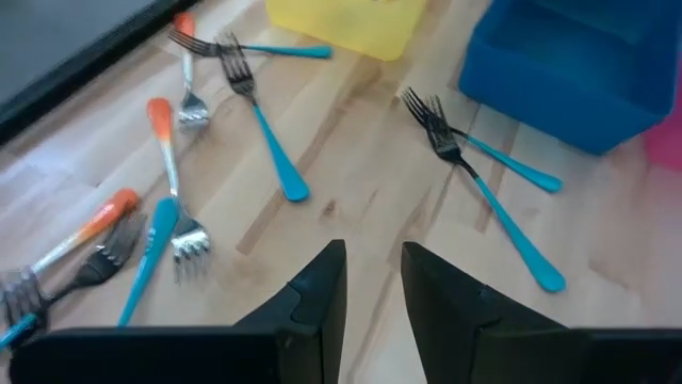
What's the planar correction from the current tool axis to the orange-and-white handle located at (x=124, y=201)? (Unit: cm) left 19.0 cm; down 4.4 cm
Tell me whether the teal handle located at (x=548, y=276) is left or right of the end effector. right
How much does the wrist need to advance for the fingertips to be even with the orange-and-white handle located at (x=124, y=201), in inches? about 6.4 in
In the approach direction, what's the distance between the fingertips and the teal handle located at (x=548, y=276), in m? about 0.141 m
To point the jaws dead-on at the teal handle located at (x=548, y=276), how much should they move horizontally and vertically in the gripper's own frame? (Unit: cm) right 15.4 cm; down 10.0 cm
